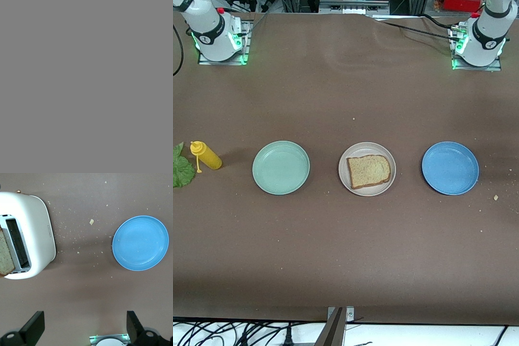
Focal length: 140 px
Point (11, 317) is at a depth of 64.7 cm.
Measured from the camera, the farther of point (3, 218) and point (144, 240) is point (144, 240).
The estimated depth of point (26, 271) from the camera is 38.9 cm.
